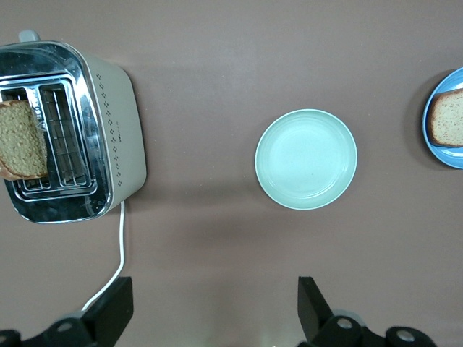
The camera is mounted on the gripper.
Compared with panning right, does panning the camera left carry less or more chance of the toaster blocking the middle of the view?
more
If a pan meant to centre the toaster went the right way but far too far, which edge of the view would the toaster drift toward, right or left?
right
The plate at <306, 152> would end up on which side, left or right, if the picture were turned through 360°?
right
Does the plate at <306, 152> lie within pixel columns 0 to width / 2?
no
